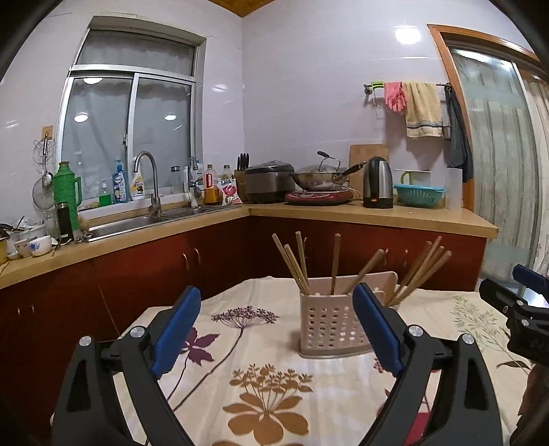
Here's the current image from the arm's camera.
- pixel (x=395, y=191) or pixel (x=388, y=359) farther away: pixel (x=395, y=191)
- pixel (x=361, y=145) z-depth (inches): 45.9
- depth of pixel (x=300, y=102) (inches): 53.2
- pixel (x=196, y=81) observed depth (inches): 52.9
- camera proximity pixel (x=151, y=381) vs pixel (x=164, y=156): pixel (x=151, y=381)
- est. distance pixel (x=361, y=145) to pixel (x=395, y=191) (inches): 14.7
